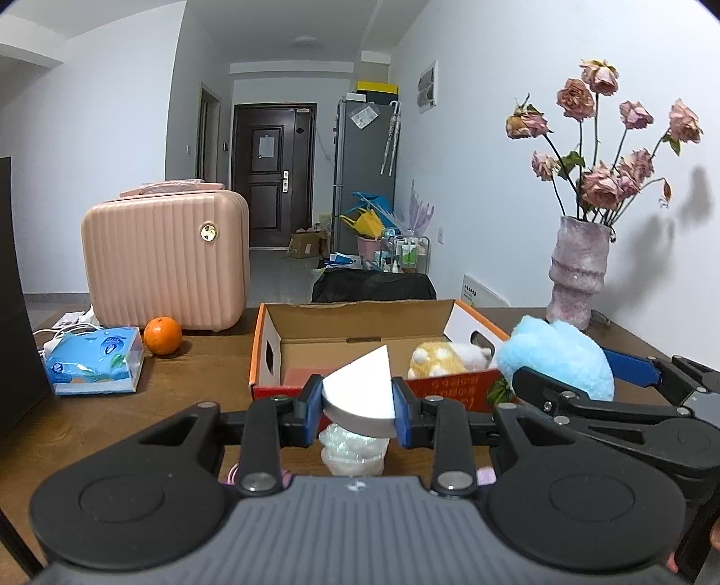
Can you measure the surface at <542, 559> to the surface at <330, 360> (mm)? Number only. 467
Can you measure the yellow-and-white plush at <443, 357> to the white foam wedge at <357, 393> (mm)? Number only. 283
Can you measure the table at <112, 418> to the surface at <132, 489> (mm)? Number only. 377
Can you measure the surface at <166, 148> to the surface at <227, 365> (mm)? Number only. 2535
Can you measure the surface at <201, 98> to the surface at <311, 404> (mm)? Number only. 3890
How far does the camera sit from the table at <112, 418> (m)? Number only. 0.308
